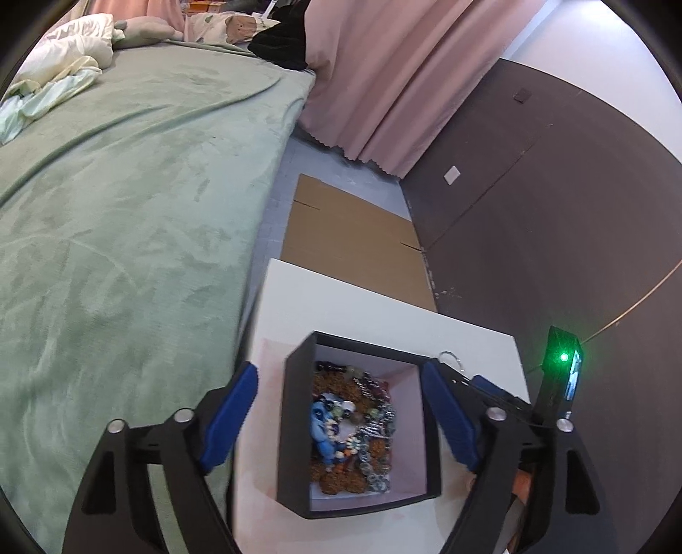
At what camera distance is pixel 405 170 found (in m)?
1.553

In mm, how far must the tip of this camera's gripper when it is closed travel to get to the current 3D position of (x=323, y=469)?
92

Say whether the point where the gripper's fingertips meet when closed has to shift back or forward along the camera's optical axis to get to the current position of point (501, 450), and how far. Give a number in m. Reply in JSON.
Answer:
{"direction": "back", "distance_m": 0.076}

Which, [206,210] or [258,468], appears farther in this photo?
[206,210]

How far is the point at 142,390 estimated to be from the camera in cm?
13.7

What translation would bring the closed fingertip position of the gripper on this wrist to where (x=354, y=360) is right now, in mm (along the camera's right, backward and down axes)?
(11, -66, 18)

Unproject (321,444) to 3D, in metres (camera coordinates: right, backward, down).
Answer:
(-0.012, -0.135, 0.090)

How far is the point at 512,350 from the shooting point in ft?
1.291

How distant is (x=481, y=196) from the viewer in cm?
99.2

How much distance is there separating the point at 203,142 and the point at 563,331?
500 mm

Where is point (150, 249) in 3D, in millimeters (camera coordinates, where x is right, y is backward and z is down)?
(-176, -193, -39)

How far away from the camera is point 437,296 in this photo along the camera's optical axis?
1.128m

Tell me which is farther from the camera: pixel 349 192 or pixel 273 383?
pixel 349 192

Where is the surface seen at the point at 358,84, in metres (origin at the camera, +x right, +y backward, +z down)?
(0.094, -1.073, -1.101)

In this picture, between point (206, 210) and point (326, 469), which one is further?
point (206, 210)

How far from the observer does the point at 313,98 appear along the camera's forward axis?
1192 millimetres

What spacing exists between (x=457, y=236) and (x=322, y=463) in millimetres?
1141

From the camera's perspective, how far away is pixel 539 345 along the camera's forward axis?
2.055 ft

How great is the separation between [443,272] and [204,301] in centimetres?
109.6

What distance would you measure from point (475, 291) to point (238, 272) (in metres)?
0.933

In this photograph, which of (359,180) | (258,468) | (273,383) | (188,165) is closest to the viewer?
(258,468)

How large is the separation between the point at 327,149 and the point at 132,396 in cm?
166.7

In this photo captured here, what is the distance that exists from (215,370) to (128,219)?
179mm

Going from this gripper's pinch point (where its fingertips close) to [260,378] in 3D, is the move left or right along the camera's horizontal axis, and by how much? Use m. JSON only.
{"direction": "left", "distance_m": 0.063}

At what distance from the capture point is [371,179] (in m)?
1.527

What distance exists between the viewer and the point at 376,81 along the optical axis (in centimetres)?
106.9

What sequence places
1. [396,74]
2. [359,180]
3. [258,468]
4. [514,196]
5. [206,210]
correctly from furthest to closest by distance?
[359,180] → [396,74] → [514,196] → [206,210] → [258,468]
